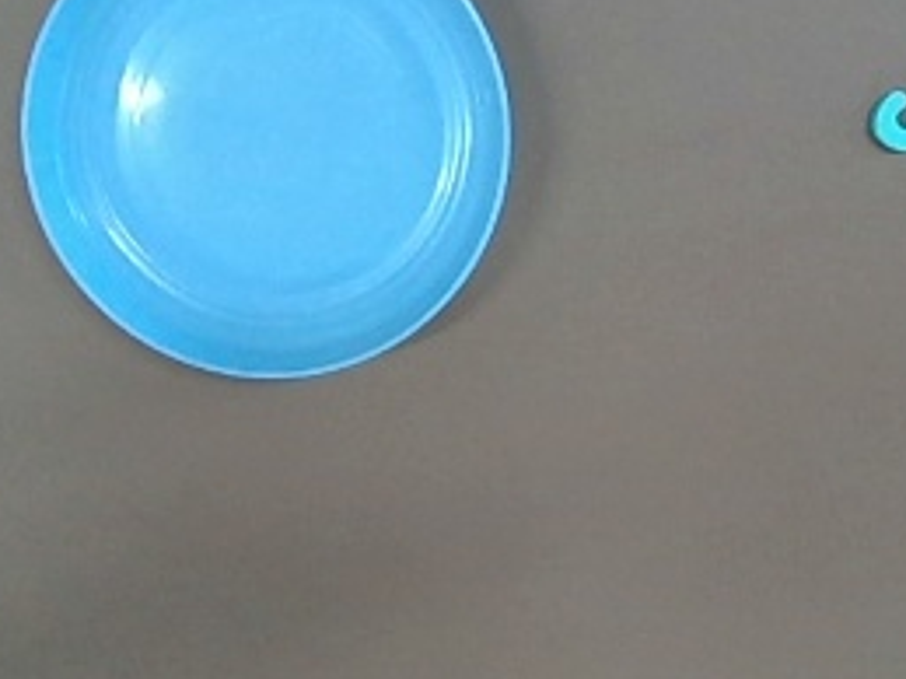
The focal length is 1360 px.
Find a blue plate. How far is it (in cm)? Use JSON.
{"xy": [267, 124], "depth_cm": 56.3}
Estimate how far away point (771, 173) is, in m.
0.56
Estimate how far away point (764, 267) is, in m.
0.57
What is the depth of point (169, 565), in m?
0.60
